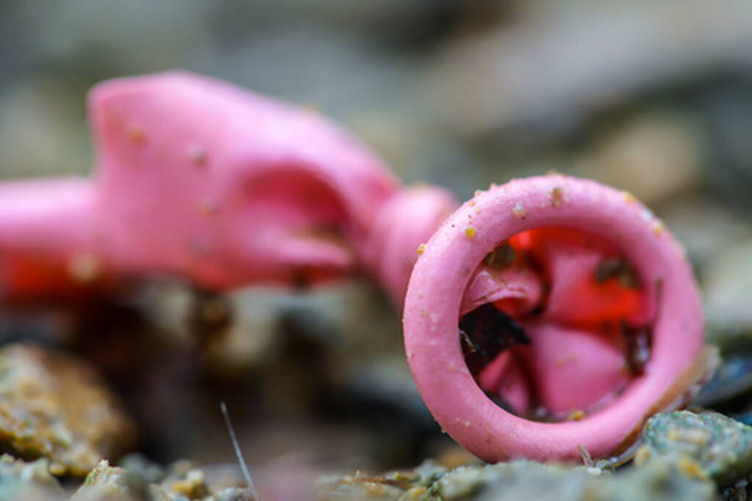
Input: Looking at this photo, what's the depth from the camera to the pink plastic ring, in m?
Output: Estimated at 0.049 m.
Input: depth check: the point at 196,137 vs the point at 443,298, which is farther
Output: The point at 196,137 is further.
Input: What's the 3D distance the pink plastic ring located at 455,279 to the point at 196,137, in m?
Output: They're about 0.031 m apart.
